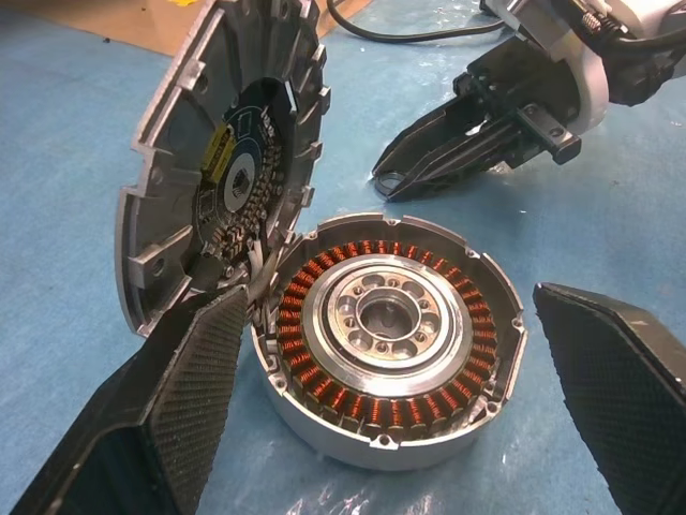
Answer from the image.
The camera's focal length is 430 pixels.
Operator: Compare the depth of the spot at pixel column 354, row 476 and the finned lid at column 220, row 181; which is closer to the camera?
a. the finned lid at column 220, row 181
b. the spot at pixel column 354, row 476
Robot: a. the finned lid at column 220, row 181
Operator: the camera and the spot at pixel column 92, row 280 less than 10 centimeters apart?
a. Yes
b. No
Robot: b. No
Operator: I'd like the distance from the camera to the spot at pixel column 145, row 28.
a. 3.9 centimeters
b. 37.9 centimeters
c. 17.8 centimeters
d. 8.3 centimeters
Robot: b. 37.9 centimeters
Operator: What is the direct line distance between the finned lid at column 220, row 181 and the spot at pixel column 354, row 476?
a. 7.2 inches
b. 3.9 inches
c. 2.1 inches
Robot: b. 3.9 inches
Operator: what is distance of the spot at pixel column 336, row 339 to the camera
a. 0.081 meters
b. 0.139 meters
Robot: b. 0.139 meters
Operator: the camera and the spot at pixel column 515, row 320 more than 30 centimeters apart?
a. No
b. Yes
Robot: a. No
